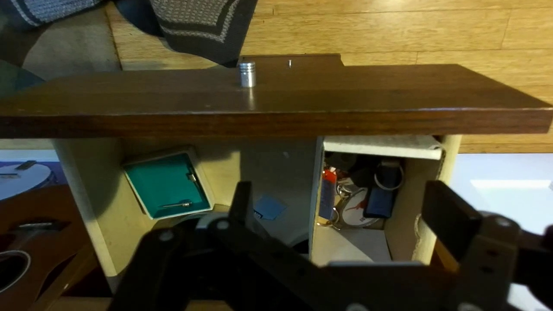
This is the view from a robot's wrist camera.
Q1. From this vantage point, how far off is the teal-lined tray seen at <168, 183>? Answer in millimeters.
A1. 328

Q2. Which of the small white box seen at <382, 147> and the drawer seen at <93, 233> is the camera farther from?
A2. drawer

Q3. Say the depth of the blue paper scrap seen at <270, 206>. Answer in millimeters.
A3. 343

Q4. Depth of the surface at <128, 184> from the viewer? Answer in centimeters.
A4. 32.9

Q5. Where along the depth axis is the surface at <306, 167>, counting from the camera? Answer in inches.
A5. 12.6

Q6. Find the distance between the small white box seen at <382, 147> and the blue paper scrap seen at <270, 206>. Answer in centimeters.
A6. 16.1

